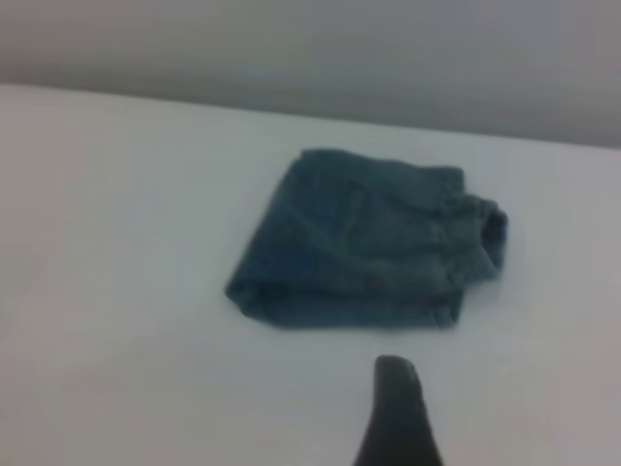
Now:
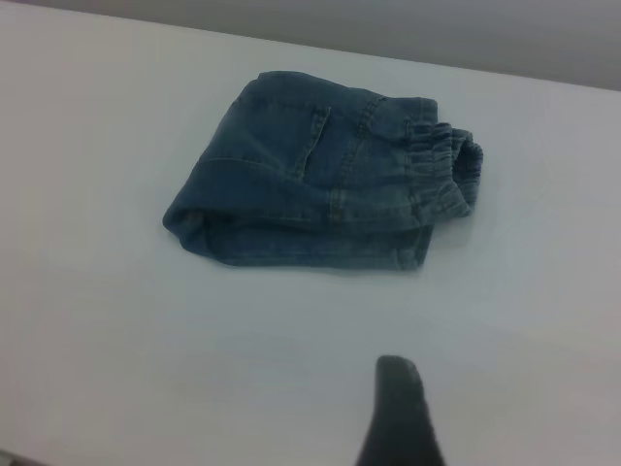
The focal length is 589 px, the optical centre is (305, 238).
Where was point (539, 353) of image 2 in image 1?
[568, 407]
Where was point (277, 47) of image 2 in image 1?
[315, 123]
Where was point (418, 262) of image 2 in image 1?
[453, 321]
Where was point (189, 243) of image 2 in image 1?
[248, 309]
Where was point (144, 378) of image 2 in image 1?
[217, 435]
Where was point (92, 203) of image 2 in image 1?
[163, 276]
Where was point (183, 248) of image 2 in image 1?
[243, 314]
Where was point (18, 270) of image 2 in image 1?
[104, 339]
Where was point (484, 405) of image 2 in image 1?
[520, 456]
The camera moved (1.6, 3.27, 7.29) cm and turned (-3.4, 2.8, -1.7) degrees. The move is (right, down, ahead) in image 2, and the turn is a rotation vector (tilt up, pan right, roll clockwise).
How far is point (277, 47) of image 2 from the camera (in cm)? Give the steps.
Same point in image 1: (315, 123)
Lens distortion: small
With the camera's turn undone = (315, 123) rotated by (3.4, -2.8, 1.7) degrees = (290, 86)
Disparity in y = 86 - 47 = 39 px
Pixels from centre = 86 - 238 = -152 px
Depth = (focal length * move down - pixels from centre * move ahead) / disparity = (589 * 3.27 - (-152) * 7.29) / 39 = (1926.03 - (-1108.08)) / 39 = 3034.11 / 39 = 77.8 cm
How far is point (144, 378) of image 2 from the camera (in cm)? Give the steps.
Same point in image 1: (217, 435)
Lens distortion: small
With the camera's turn undone = (217, 435) rotated by (3.4, -2.8, 1.7) degrees = (184, 395)
Disparity in x = 184 - 144 = 40 px
Pixels from centre = 184 - 305 = -121 px
Depth = (focal length * move right - pixels from centre * move ahead) / disparity = (589 * 1.6 - (-121) * 7.29) / 40 = (942.4 - (-882.09)) / 40 = 1824.49 / 40 = 45.6 cm
